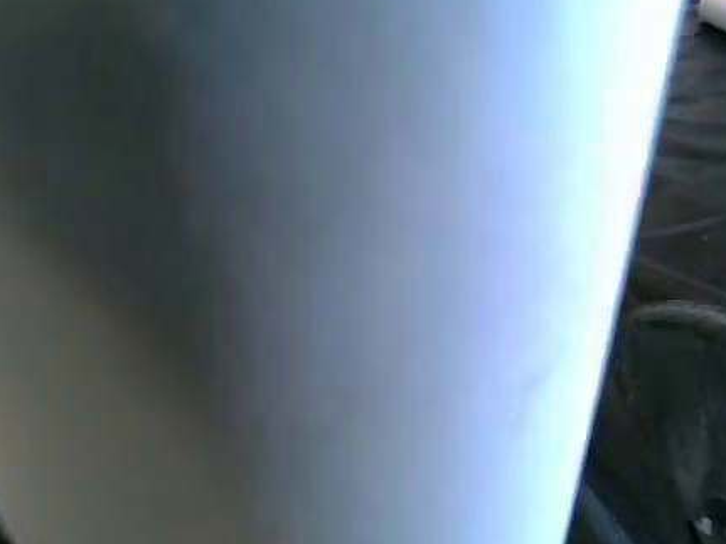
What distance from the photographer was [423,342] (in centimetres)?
3.2

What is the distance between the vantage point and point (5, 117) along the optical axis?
0.085ft

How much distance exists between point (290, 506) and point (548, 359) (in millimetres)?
16

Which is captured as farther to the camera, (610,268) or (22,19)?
(610,268)

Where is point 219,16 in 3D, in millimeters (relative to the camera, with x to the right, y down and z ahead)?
(-5, -9, 24)

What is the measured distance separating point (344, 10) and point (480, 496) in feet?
0.09

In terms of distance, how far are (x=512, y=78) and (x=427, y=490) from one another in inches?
0.88

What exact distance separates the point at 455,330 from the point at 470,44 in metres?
0.01

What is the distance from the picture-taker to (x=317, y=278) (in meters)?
0.03

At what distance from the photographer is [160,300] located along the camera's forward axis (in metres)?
0.03

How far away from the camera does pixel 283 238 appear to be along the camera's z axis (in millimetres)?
28

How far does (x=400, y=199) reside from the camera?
2.8 cm

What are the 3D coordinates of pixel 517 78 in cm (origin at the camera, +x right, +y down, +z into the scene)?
(0.6, -0.8, 2.8)

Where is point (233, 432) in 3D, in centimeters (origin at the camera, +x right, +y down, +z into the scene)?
(-0.6, 0.8, 3.3)

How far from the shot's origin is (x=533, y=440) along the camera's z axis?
0.04 m

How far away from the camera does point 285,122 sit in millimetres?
26

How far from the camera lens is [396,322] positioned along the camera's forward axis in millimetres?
31
